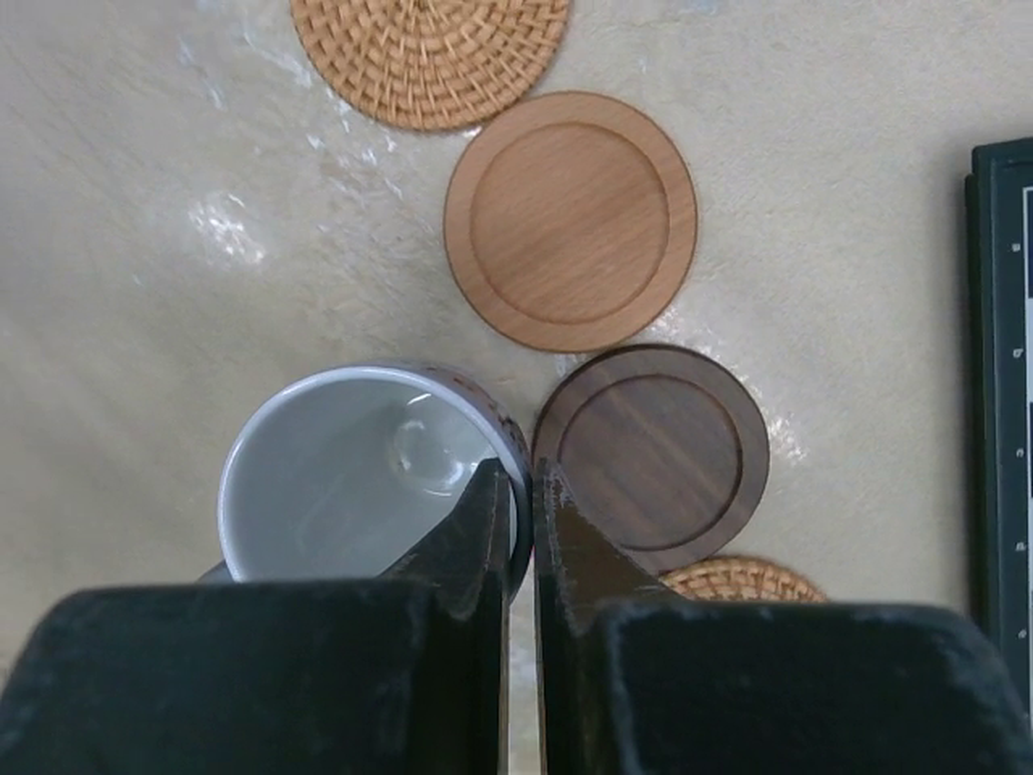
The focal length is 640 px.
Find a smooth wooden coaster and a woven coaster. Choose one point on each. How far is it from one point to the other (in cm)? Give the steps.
Smooth wooden coaster: at (572, 197), depth ≈ 22.2 cm
Woven coaster: at (428, 65), depth ≈ 21.5 cm
Offset across the image ≈ 6.6 cm
Depth offset = 22.2 - 21.5 = 0.7 cm
Total distance = sqrt(offset across the image^2 + depth offset^2) = sqrt(6.6^2 + 0.7^2) = 6.6 cm
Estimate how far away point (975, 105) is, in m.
0.216
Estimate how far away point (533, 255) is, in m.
0.227
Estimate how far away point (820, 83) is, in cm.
21.6
